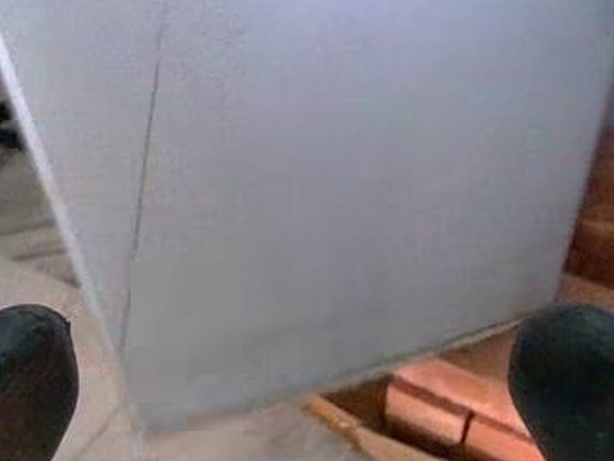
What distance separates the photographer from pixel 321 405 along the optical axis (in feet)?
2.917

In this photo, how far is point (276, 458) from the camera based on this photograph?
889mm

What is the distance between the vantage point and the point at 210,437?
91.6cm

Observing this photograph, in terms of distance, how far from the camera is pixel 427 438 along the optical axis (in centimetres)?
82.6

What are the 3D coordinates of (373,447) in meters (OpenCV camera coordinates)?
(0.079, 0.262, 0.852)

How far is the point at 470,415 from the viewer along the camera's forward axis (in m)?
0.773

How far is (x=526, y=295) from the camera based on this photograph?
72.3cm

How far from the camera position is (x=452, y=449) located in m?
0.814

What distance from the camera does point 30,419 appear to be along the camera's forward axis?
0.083 metres

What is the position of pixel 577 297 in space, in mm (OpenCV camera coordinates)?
(296, 75, 809)

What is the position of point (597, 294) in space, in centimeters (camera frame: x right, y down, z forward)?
(31.9, 7.2, 81.5)

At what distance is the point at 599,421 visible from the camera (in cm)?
8.4
